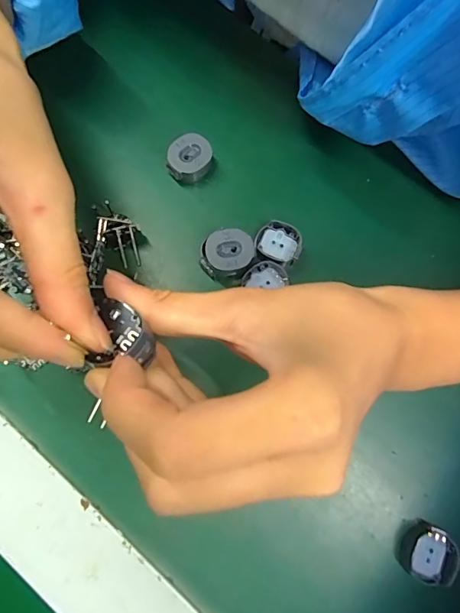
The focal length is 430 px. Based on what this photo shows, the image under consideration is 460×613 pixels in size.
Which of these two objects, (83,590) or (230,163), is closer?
(83,590)

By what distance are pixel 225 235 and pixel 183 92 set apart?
0.12 m

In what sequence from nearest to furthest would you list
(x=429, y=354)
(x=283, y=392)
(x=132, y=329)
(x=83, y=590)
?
(x=283, y=392) < (x=132, y=329) < (x=429, y=354) < (x=83, y=590)

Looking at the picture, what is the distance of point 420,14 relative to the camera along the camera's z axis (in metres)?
0.16

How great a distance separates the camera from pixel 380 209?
28.3cm

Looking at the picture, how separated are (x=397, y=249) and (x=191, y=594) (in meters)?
0.24

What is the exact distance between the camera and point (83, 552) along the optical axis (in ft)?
0.75

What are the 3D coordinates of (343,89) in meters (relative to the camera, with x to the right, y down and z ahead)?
(0.055, -0.105, 0.207)

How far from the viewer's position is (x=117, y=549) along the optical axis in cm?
22.9

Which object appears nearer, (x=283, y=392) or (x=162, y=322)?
(x=283, y=392)

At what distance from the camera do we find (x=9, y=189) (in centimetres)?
12.9

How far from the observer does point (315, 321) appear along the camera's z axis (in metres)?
0.15

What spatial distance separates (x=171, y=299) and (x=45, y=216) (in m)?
0.05

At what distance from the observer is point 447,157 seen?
0.27m

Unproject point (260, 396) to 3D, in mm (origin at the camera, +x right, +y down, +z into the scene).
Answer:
(8, 23, 110)

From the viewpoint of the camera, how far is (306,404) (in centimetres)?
11.0

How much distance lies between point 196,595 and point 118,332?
6.55 inches

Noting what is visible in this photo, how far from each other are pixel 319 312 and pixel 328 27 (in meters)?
0.19

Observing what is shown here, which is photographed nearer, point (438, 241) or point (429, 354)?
point (429, 354)

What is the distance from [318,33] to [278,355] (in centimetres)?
22.4

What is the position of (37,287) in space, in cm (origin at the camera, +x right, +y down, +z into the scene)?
(-6.0, -0.6, 13.3)

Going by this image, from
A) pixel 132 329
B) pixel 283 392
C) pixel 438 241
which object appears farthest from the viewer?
pixel 438 241

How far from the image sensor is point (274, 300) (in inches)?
6.06
